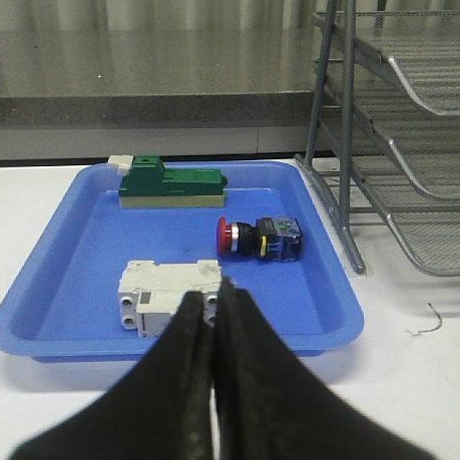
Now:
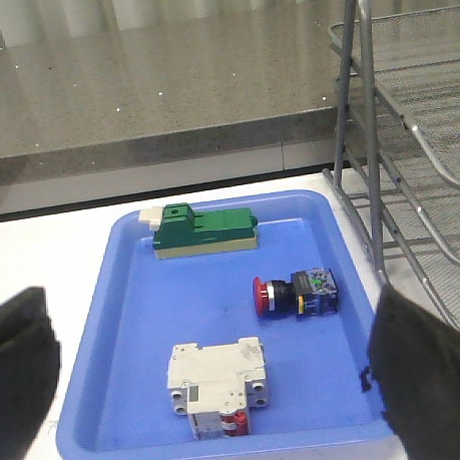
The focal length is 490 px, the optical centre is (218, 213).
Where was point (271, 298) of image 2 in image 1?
[234, 237]
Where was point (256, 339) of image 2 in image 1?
[215, 261]
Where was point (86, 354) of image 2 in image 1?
[35, 265]
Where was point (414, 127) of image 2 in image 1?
[391, 59]
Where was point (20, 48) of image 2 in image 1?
[8, 32]
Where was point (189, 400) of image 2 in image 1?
[140, 302]
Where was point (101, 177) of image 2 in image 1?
[73, 134]
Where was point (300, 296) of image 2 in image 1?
[264, 236]
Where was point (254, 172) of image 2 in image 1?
[227, 150]
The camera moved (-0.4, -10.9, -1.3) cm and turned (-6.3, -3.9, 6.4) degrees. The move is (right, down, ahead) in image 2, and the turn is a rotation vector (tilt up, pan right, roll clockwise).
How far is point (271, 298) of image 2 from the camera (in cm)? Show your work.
Same point in image 1: (234, 237)
Lens distortion: small
With the camera's turn undone = (234, 237) rotated by (6.3, 3.9, -6.4) degrees = (267, 179)
Shift in y = 179 − 298 = -119 px
Pixels from centre = 179 − 213 = -34 px
Depth = (focal length × move down − pixels from centre × move ahead) ÷ shift = (490 × (-10.9) − (-34) × (-1.3)) ÷ (-119) = (-5341 − 44.2) ÷ (-119) = -5385.2 ÷ (-119) = 45.3 cm
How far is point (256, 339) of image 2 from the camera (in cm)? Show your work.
Same point in image 1: (215, 261)
Lens distortion: small
With the camera's turn undone = (215, 261) rotated by (6.3, 3.9, -6.4) degrees = (251, 205)
Shift in y = 205 − 339 = -134 px
Pixels from centre = 205 − 213 = -8 px
Depth = (focal length × move down − pixels from centre × move ahead) ÷ shift = (490 × (-10.9) − (-8) × (-1.3)) ÷ (-134) = (-5341 − 10.4) ÷ (-134) = -5351.4 ÷ (-134) = 39.9 cm
